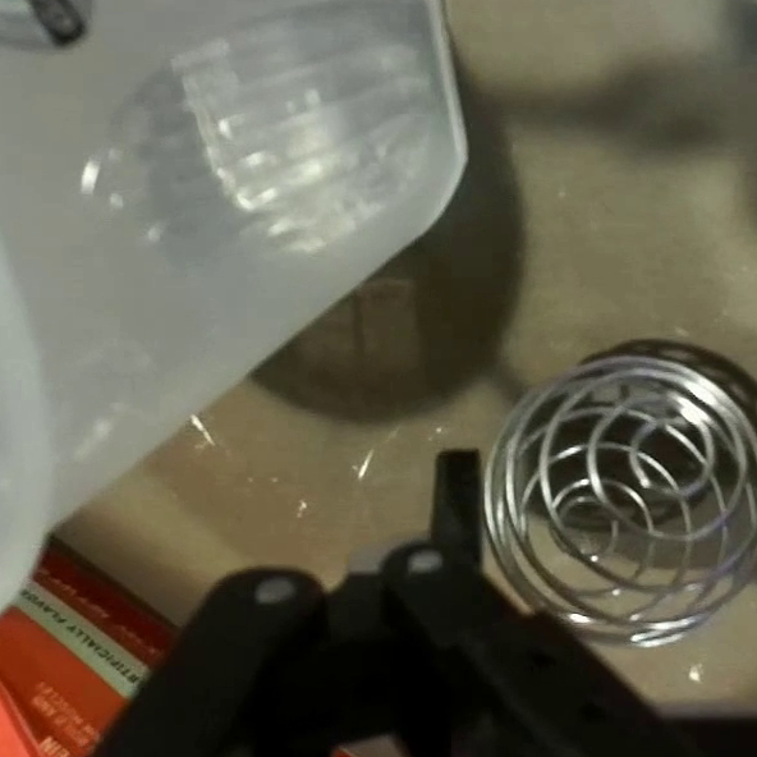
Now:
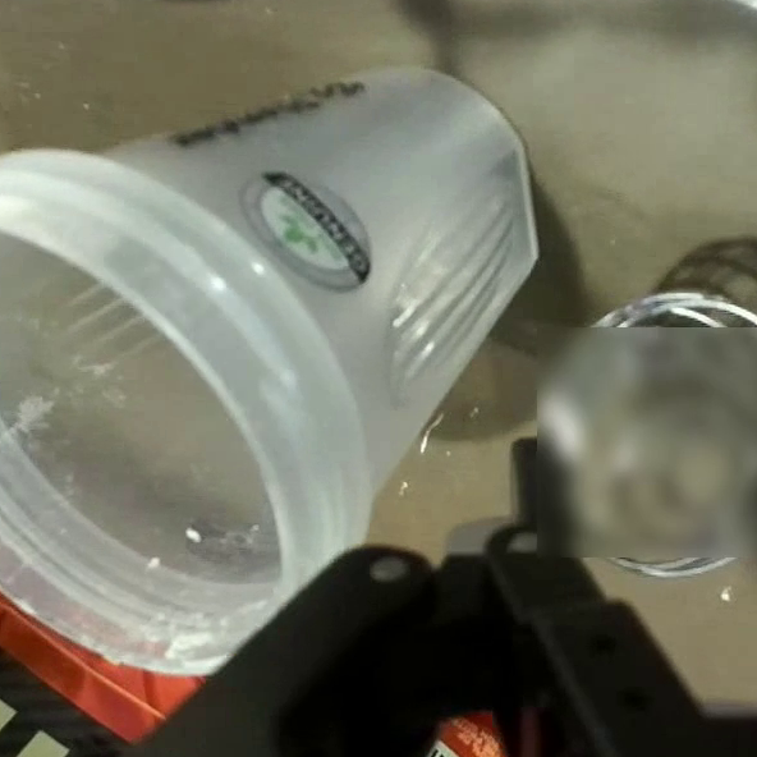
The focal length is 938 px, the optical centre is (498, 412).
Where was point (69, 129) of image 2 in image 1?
out of view
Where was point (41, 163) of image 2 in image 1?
out of view
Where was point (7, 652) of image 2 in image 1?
out of view
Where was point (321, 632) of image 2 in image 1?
on the gripper
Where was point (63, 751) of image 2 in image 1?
out of view
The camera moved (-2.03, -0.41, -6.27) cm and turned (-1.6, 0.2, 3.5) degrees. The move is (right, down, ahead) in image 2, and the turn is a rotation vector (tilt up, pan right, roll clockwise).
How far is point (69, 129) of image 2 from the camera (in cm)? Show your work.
Same point in image 1: out of view, so can't triangulate
Estimated depth ≈ 29.0 cm
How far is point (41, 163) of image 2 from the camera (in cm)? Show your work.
Same point in image 1: out of view, so can't triangulate
Estimated depth ≈ 13.9 cm
